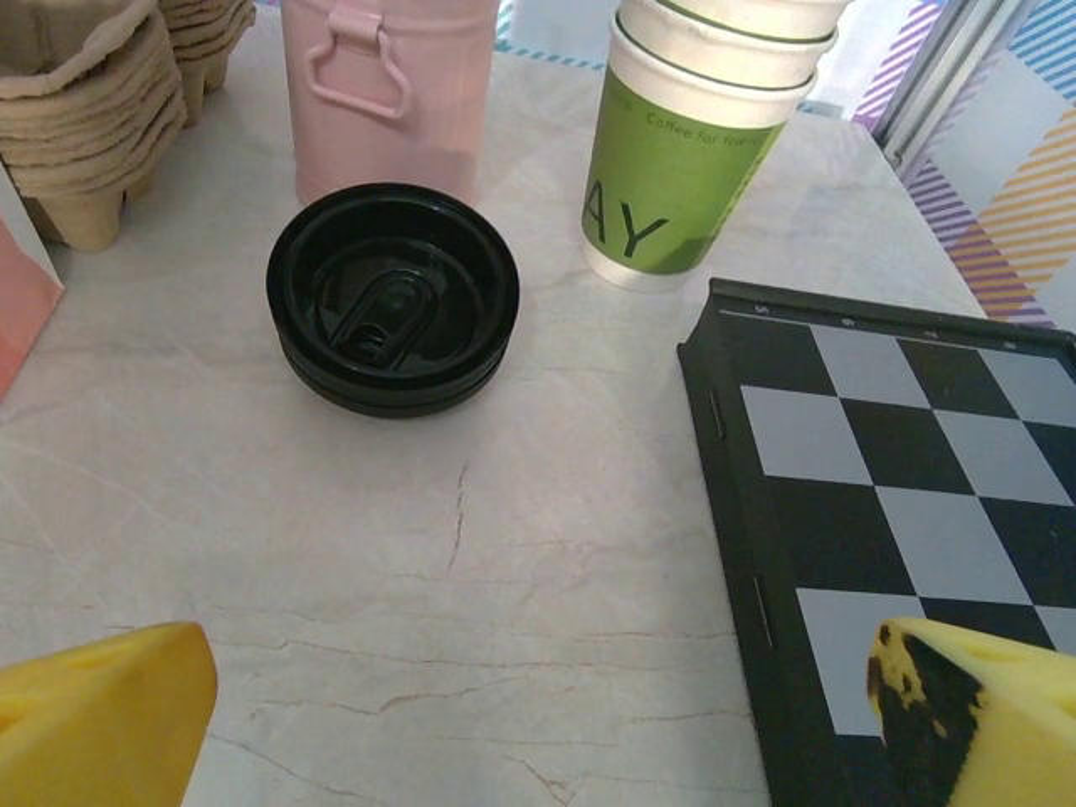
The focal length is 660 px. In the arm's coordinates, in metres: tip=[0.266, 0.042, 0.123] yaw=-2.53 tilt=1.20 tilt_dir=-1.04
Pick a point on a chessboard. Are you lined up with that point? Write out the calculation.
Chessboard: pixel (908, 488)
Where the gripper would land, going straight down: below the image
Gap right in the image ≈ 0.144 m
Gap up in the image ≈ 0.093 m
Image right, in the arm's axes = (cos(yaw), sin(yaw)) = (cos(-2.53), sin(-2.53)) = (-0.819, -0.574)
Image up, in the arm's axes = (-sin(yaw), cos(yaw)) = (0.574, -0.819)
Move = gap right * image right + gap up * image up = 0.144 * (-0.819, -0.574) + 0.093 * (0.574, -0.819) = (-0.065, -0.159) m
New position = tip + move = (0.266, 0.042) + (-0.065, -0.159) = (0.201, -0.117) m
Distance to move = sqrt((-0.065)^2 + (-0.159)^2) = 0.172 m
Lined up (within 0.02 m)? 0.172 >= 0.02, so no
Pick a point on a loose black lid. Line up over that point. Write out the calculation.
Loose black lid: pixel (392, 300)
Where the gripper would land, going straight down: below the image
Gap right in the image ≈ -0.040 m
Gap up in the image ≈ 0.165 m
Image right, in the arm's axes = (cos(yaw), sin(yaw)) = (cos(-2.53), sin(-2.53)) = (-0.819, -0.574)
Image up, in the arm's axes = (-sin(yaw), cos(yaw)) = (0.574, -0.819)
Move = gap right * image right + gap up * image up = -0.040 * (-0.819, -0.574) + 0.165 * (0.574, -0.819) = (0.127, -0.112) m
New position = tip + move = (0.266, 0.042) + (0.127, -0.112) = (0.393, -0.070) m
Distance to move = sqrt(0.127^2 + (-0.112)^2) = 0.169 m
Lined up before moving (within 0.02 m)? 0.169 >= 0.02, so no
